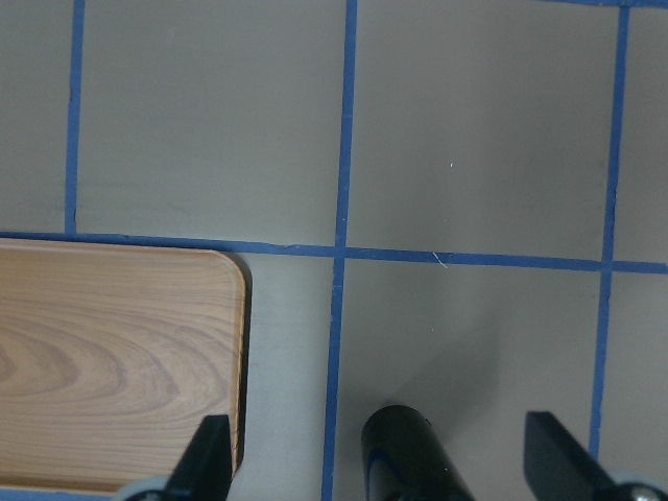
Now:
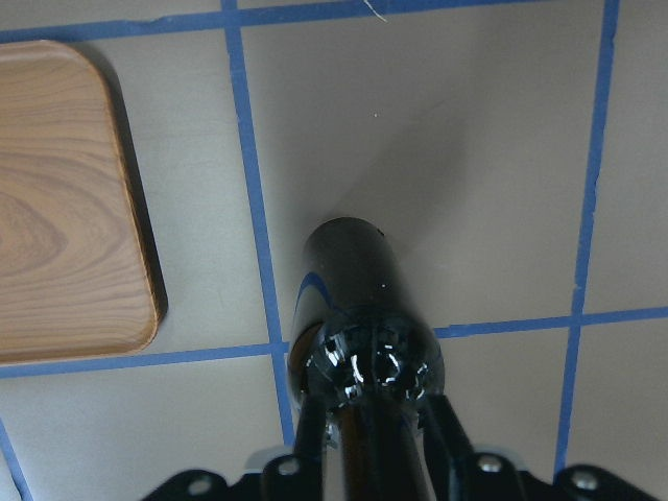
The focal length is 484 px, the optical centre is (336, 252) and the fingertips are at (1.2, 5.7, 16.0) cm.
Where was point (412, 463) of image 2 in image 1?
out of view
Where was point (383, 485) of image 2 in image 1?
out of view
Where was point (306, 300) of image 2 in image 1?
[377, 473]
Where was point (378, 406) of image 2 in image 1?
out of view
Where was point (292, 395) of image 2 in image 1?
out of view
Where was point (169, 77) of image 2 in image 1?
[288, 284]
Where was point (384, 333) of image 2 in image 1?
out of view
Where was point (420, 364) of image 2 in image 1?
out of view
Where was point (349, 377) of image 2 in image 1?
out of view
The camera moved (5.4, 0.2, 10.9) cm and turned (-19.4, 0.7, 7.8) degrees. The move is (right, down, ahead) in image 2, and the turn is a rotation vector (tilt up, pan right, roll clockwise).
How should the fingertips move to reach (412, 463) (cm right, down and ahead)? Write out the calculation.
Match in image 1: out of view, so can't triangulate
Estimated depth ≈ 15.9 cm
Right of the camera = (x - centre x) × depth / focal length = (412 - 336) × 15.9 / 484 = 2.5 cm
Down from the camera = (y - centre y) × depth / focal length = (463 - 252) × 15.9 / 484 = 6.9 cm
From the fingertips = (right, down, depth) - fingertips = (2.5, 6.9, 15.9) - (1.2, 5.7, 16.0) = (1.3, 1.2, -0.1) cm
Between the fingers? maybe
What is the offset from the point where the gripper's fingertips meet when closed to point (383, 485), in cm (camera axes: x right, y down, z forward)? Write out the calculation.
Match in image 1: out of view, so can't triangulate
Estimated depth ≈ 14.7 cm
Right of the camera = (x - centre x) × depth / focal length = (383 - 336) × 14.7 / 484 = 1.4 cm
Down from the camera = (y - centre y) × depth / focal length = (485 - 252) × 14.7 / 484 = 7.1 cm
From the fingertips = (right, down, depth) - fingertips = (1.4, 7.1, 14.7) - (1.2, 5.7, 16.0) = (0.2, 1.4, -1.3) cm
Between the fingers? maybe
